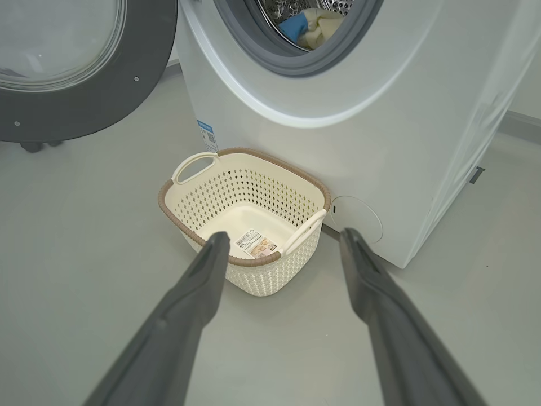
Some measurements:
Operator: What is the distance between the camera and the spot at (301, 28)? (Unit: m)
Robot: 0.488
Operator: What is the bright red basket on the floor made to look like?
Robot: The basket on the floor isn't red; it is cream with a brown rim.
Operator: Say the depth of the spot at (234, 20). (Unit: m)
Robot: 0.462
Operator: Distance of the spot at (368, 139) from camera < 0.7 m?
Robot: yes
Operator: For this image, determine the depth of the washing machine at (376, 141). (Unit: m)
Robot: 0.375
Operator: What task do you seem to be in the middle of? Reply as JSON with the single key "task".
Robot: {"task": "moving laundry between the washing machine and the basket"}
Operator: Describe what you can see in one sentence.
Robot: Two dark gripper fingers reach over a grey floor towards an open white front-loading machine with some blue and yellowish cloth inside and a plastic basket in front of it.
